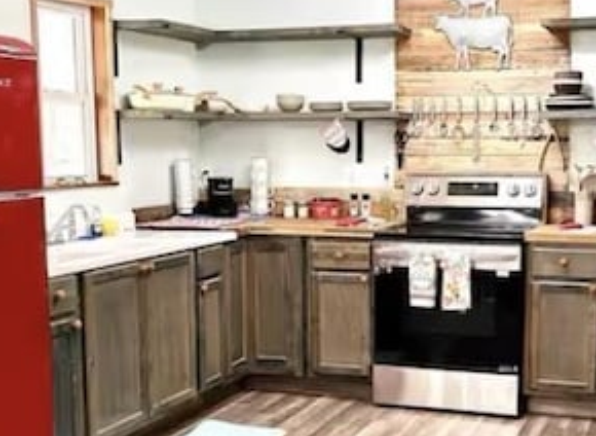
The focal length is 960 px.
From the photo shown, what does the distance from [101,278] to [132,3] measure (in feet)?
6.18

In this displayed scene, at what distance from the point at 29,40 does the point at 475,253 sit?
225 cm

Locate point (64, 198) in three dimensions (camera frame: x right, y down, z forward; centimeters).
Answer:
(-109, -9, 468)

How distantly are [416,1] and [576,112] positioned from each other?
116 centimetres

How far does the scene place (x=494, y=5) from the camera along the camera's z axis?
5.19 metres

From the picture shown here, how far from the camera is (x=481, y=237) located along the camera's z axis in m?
4.63

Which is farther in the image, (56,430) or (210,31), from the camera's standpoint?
(210,31)

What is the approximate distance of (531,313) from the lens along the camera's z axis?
4586 mm

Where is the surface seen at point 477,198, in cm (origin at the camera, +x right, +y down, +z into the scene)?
(97, -10, 513)

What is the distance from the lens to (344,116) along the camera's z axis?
5.39 meters

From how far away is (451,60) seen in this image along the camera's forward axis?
5311 mm

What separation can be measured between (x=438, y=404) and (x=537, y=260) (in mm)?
876

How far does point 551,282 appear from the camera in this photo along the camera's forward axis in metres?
4.54

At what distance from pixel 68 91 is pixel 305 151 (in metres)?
1.41

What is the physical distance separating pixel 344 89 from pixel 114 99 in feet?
4.38

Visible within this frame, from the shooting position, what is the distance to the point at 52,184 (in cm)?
462

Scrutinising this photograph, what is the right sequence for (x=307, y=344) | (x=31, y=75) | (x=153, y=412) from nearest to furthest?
(x=31, y=75)
(x=153, y=412)
(x=307, y=344)

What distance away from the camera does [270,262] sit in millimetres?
5102

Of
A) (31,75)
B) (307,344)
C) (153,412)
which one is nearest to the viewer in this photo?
(31,75)

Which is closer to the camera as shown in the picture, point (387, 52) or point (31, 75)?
point (31, 75)

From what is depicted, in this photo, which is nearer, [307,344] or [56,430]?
[56,430]

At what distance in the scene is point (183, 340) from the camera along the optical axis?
4.51 m

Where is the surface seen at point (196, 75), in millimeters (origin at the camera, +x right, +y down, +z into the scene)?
(-594, -841, 5857)
